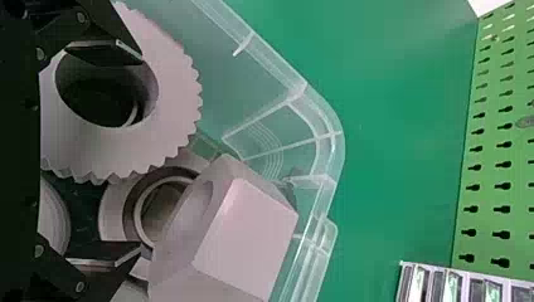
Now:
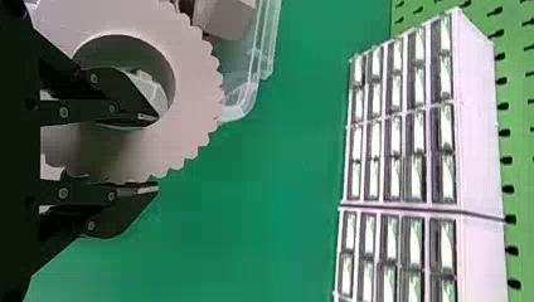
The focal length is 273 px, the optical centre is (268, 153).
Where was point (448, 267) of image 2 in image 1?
out of view
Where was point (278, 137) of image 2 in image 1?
out of view
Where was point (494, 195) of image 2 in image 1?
out of view
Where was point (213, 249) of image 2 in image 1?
out of view
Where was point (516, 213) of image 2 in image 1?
out of view
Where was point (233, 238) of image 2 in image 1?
out of view
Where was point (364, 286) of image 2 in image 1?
out of view
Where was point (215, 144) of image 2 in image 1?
out of view
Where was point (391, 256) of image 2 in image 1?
out of view
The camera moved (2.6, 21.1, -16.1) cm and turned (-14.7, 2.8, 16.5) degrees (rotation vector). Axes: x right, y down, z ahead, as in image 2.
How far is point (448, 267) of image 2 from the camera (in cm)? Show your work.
Same point in image 1: out of view, so can't triangulate
Estimated depth ≈ 36.2 cm
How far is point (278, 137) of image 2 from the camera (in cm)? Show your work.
Same point in image 1: out of view, so can't triangulate
Estimated depth ≈ 49.4 cm
